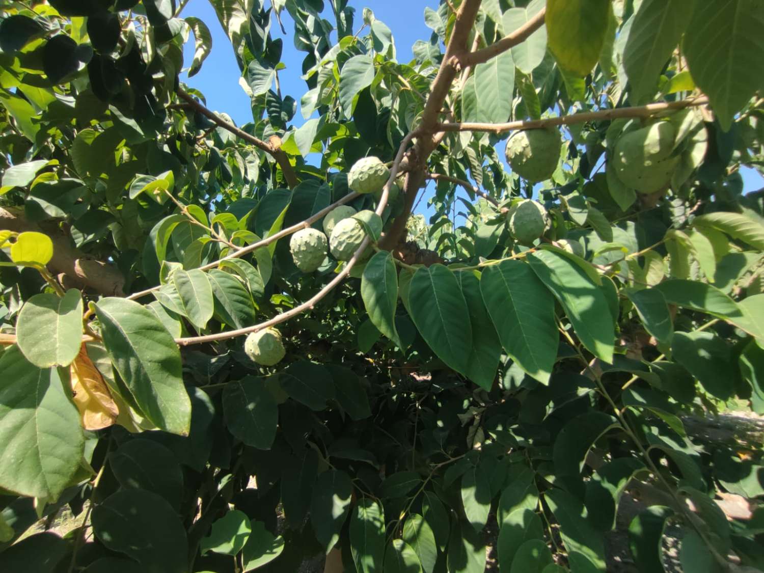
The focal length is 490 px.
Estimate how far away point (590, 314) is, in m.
0.471
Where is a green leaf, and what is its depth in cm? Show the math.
Pixel: (146, 361)
Opposite edges: (111, 297), (186, 435)
Size in pixels = √((186 - 111)² + (435 - 297)²) = 157 px
True size ≈ 14.0 cm
Distance from the camera = focal length · true size / size in pixels = 490 · 14.0 / 157 = 43.7 cm
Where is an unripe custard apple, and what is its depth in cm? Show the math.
Pixel: (646, 157)
Opposite edges: (630, 188), (666, 121)
Size in pixels = √((666 - 630)² + (188 - 121)²) = 76 px
True size ≈ 9.6 cm
Distance from the camera = focal length · true size / size in pixels = 490 · 9.6 / 76 = 61.9 cm
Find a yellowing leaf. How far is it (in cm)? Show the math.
Pixel: (91, 394)
Opposite edges: (79, 350), (103, 428)
Size in pixels = √((103 - 79)² + (428 - 350)²) = 82 px
True size ≈ 8.2 cm
Distance from the camera = focal length · true size / size in pixels = 490 · 8.2 / 82 = 49.0 cm
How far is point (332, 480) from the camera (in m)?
0.819
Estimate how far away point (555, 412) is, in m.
0.809
